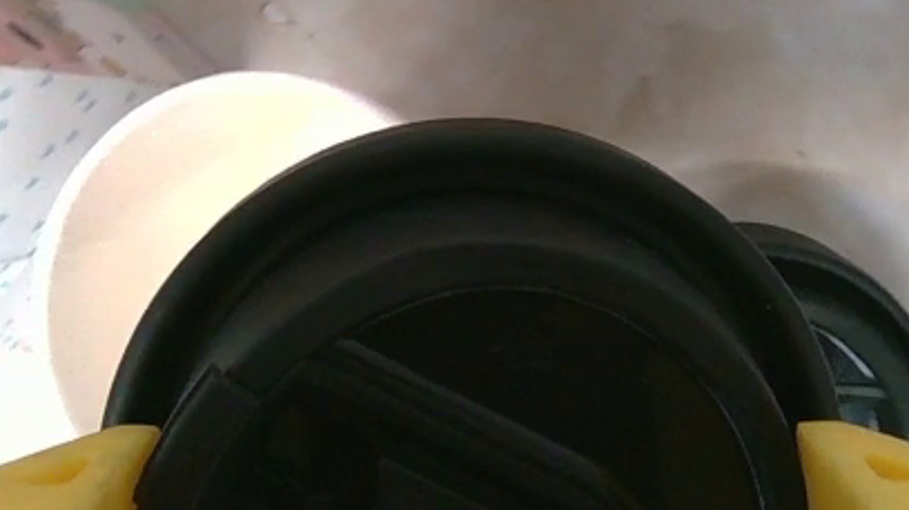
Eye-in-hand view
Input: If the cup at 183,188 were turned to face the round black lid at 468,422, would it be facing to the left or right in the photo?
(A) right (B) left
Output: A
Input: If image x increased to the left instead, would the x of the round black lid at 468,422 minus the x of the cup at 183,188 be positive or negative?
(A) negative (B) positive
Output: A
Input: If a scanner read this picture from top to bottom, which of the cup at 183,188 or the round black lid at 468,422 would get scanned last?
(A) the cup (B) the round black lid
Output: B
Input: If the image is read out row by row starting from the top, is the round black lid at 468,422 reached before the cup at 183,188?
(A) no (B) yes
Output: A
